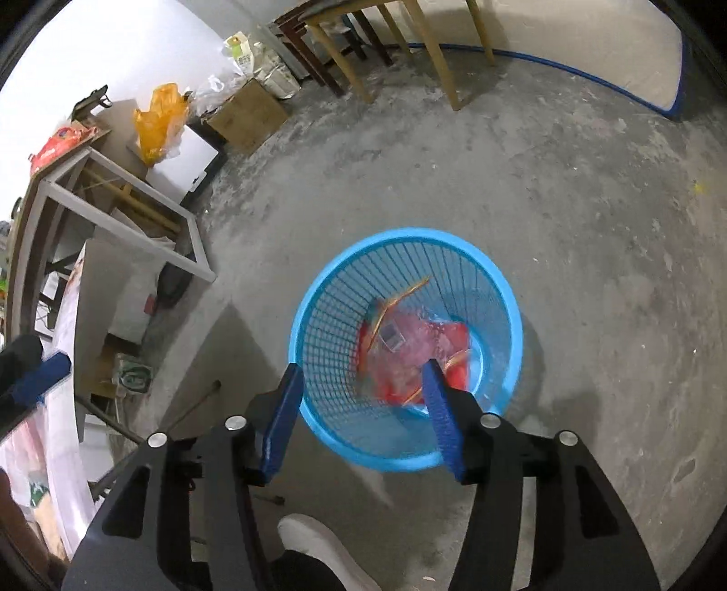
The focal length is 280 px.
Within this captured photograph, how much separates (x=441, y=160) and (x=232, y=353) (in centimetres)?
72.9

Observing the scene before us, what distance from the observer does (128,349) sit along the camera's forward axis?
42.79 inches

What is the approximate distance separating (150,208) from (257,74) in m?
0.851

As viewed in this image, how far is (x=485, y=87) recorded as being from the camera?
1.933 feet

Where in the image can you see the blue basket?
(505, 291)

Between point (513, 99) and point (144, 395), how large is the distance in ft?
5.870

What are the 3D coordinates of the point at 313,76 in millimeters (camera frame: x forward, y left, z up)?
(1023, 226, 1090)

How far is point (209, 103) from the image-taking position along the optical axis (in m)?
0.880

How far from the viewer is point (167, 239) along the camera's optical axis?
1.166m

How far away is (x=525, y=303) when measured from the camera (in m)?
0.403

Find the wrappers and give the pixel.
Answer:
[409,346]

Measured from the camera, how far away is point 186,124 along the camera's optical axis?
3.487 feet

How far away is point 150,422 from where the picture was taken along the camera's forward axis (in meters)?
0.879

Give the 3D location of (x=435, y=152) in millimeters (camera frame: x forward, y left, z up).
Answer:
(595, -181, 358)

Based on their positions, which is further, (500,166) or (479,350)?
(500,166)

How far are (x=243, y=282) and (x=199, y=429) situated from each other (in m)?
0.486

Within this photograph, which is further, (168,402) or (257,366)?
(168,402)

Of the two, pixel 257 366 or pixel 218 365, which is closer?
pixel 257 366

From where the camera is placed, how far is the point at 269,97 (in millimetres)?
941
